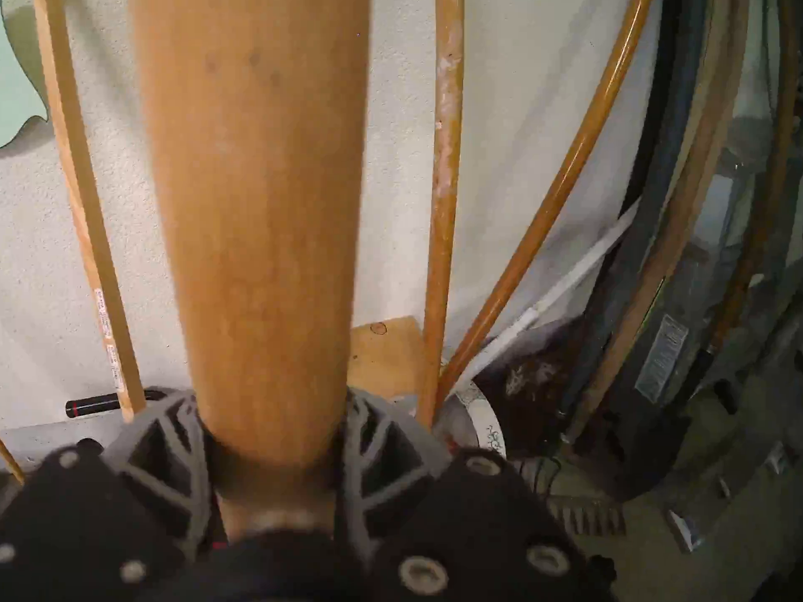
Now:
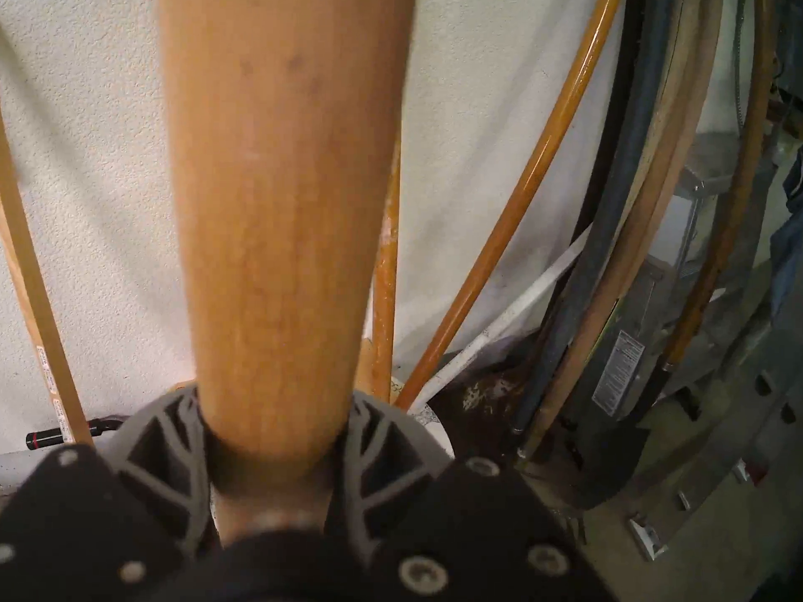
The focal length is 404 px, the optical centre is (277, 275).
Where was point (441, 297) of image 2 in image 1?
[487, 274]
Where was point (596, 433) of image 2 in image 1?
[637, 424]
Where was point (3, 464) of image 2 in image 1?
[38, 436]
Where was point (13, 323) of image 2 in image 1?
[63, 282]
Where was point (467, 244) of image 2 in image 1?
[516, 218]
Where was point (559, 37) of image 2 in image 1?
[604, 10]
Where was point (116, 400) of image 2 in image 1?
[157, 369]
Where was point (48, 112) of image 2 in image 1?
[113, 63]
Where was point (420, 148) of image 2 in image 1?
[473, 114]
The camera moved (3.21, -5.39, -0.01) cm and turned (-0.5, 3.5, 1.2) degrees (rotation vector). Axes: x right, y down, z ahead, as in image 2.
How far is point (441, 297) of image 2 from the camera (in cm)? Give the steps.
Same point in image 1: (487, 274)
Lens distortion: small
Corrected for the turn = (487, 274) rotated by (0.5, -3.5, -1.2) degrees = (457, 267)
Parallax in y = 267 - 297 = -30 px
Pixels from centre = 267 - 275 = -8 px
Depth = (focal length * move down - pixels from centre * move ahead) / parallax = (404 * (-5.39) - (-8) * (-0.01)) / (-30) = (-2177.56 - 0.08) / (-30) = -2177.64 / (-30) = 72.6 cm
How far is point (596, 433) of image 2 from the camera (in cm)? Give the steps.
Same point in image 1: (637, 424)
Lens distortion: too large to triangulate
Depth: about 73.6 cm
